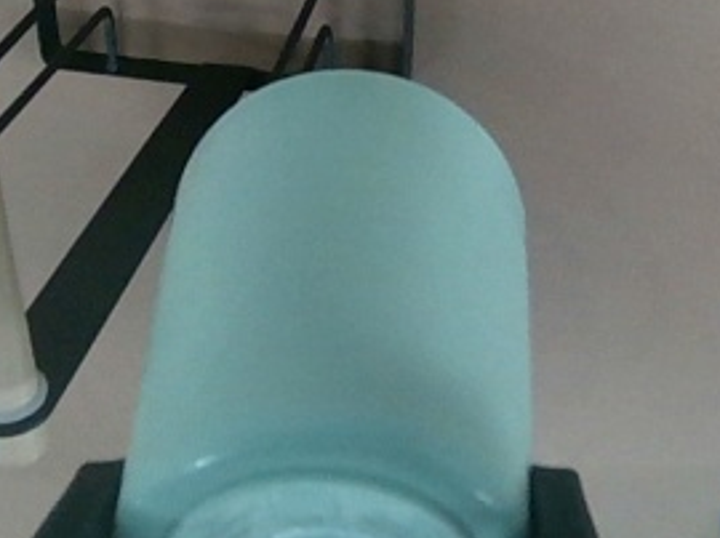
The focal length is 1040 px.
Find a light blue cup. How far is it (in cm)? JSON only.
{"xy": [324, 499], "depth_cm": 12.5}
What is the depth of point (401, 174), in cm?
16.8
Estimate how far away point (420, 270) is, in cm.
15.0
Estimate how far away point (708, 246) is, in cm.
38.2
